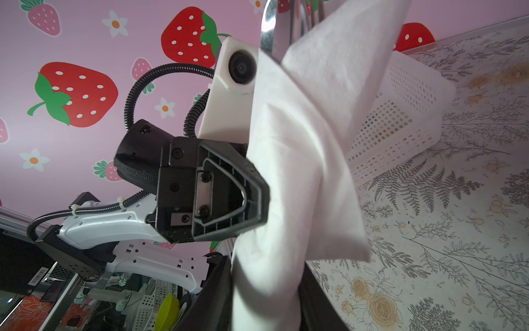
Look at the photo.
For the fingertips, which is closer: the utensils at (283,28) or the napkin at (286,171)?
The napkin is nearest.

